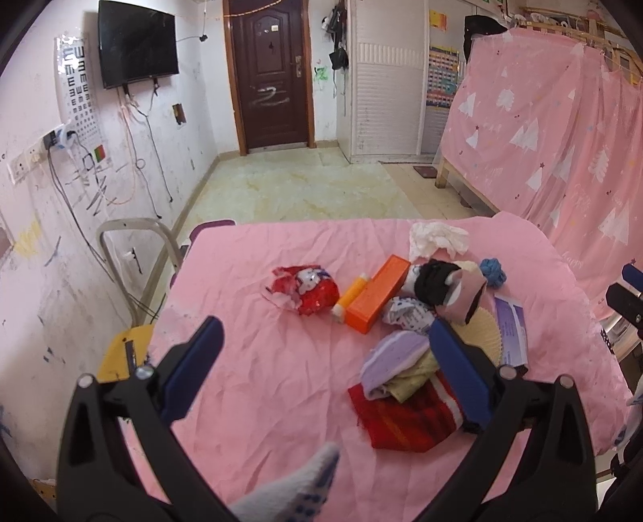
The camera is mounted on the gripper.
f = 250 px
Say the depth of the pink bedsheet at pixel <249, 361>. In inches, please. Answer: It's about 7.7 inches away.
Pixel <507, 298>: more than 5 inches from the lens or not? Write 1 for yes and 0 for no. Answer: 1
Which is further off, pixel <408, 170> or pixel <347, 216>? Answer: Pixel <408, 170> is more distant.
When you look at this picture and think about how far things are from the camera, which would you say is nearer, pixel <353, 329> or pixel <463, 160>? Answer: Pixel <353, 329>.
What's the depth to pixel <240, 411> (inches)? Answer: Close to 6.3 inches.
Looking at this photo, what's the depth of pixel <243, 204> (inches)? Answer: 74.3 inches or so.
